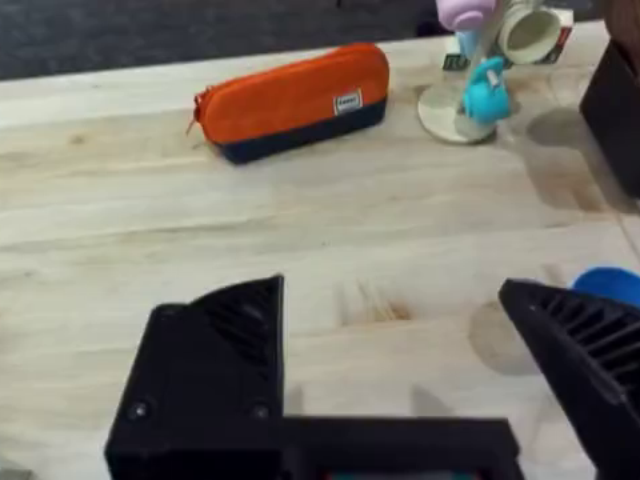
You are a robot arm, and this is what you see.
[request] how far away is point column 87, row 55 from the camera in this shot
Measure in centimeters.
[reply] Depth: 172.0 centimeters.
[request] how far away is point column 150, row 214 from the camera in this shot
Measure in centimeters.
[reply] Depth: 56.4 centimeters.
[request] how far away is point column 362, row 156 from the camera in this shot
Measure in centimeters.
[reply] Depth: 60.3 centimeters.
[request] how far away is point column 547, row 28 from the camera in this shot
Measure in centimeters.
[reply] Depth: 52.1 centimeters.
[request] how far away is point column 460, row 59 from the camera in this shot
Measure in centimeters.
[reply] Depth: 65.3 centimeters.
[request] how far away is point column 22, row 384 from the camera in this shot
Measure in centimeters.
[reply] Depth: 46.8 centimeters.
